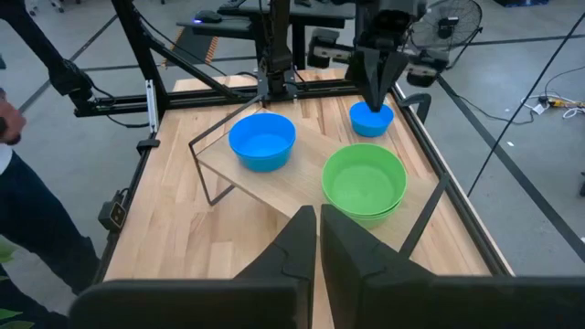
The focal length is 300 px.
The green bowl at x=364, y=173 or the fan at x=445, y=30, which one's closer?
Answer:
green bowl
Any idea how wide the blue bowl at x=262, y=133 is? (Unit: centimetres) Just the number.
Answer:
11.6
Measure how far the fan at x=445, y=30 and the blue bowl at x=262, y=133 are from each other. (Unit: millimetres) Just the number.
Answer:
2689
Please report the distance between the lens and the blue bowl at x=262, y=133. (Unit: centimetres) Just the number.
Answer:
58.4
